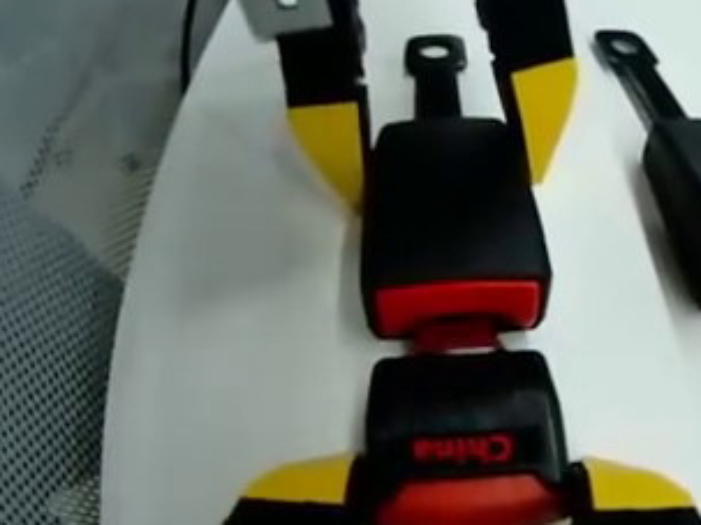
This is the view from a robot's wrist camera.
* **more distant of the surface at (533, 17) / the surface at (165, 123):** the surface at (165, 123)
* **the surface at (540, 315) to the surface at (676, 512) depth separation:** 5.8 centimetres
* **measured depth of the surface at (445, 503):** 10.1 centimetres
